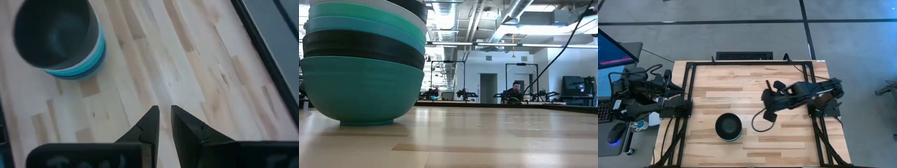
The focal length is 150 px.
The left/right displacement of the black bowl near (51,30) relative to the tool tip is 221 millimetres left.
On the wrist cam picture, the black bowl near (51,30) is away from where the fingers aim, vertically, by 51 millimetres up.
